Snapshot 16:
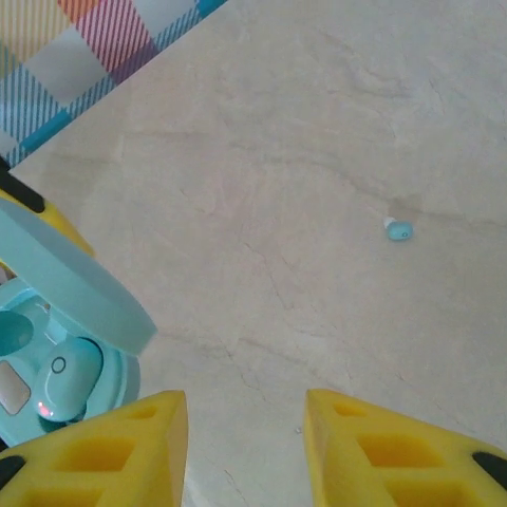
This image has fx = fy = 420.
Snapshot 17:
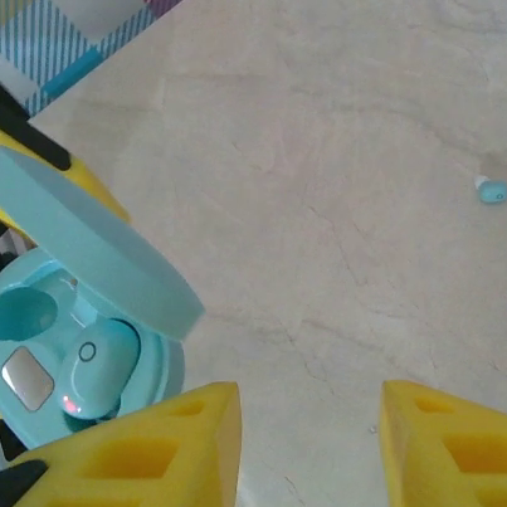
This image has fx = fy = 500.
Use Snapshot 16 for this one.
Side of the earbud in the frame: left.
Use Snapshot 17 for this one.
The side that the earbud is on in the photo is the left.
